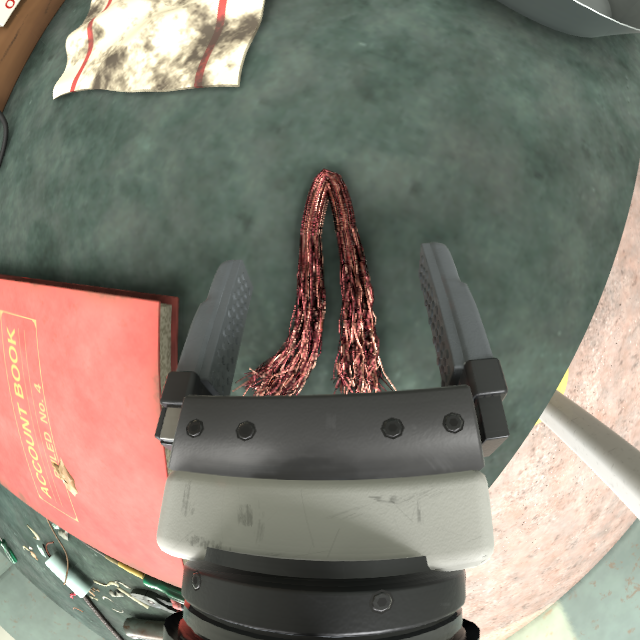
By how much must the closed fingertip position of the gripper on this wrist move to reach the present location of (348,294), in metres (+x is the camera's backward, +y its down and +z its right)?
(-0.044, 0.008, 0.010)

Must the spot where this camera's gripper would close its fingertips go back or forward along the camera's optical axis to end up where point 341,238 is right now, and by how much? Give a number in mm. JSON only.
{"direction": "forward", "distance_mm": 39}

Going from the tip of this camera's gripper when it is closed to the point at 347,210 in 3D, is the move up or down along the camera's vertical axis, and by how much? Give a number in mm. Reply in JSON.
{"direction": "up", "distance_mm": 35}

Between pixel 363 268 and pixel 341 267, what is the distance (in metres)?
0.013

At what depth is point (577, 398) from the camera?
0.986 meters

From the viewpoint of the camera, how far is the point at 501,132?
0.154 meters

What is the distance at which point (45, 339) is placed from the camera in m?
0.187

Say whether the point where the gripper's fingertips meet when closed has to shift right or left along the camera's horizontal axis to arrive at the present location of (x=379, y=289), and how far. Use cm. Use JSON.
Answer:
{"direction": "right", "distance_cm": 2.8}

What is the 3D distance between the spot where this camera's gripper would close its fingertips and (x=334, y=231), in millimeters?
55

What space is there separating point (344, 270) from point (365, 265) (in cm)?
1.3

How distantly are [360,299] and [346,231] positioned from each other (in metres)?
0.036

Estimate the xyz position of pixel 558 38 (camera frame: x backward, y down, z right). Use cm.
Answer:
(-13.1, -20.6, 17.4)

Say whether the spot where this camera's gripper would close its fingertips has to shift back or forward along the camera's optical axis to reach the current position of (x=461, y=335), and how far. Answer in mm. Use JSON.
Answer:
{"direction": "back", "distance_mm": 41}

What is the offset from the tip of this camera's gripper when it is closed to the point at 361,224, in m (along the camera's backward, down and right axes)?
(-0.045, -0.031, 0.018)

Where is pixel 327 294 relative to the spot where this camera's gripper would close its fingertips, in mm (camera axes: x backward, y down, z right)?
(-54, 7, -1)

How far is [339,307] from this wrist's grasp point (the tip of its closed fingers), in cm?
5.6

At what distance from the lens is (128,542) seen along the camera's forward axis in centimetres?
21.4

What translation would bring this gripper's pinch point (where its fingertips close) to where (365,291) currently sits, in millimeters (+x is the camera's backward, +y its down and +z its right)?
(-40, 7, 19)

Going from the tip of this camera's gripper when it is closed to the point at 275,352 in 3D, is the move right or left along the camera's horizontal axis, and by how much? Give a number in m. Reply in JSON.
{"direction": "left", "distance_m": 0.031}

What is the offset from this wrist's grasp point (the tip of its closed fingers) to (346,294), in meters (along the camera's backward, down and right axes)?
(-0.044, 0.008, 0.009)
